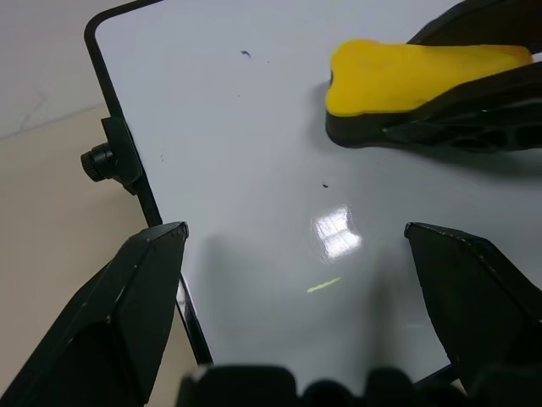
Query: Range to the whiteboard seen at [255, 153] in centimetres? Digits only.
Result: 13.1
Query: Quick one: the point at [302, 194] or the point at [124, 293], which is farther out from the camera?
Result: point at [302, 194]
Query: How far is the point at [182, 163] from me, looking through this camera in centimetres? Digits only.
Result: 12.9
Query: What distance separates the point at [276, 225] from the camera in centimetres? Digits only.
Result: 12.0
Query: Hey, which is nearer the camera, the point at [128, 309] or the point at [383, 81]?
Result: point at [128, 309]
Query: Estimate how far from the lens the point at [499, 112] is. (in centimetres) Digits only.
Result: 9.9
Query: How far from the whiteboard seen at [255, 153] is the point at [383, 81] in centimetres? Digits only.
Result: 5.3
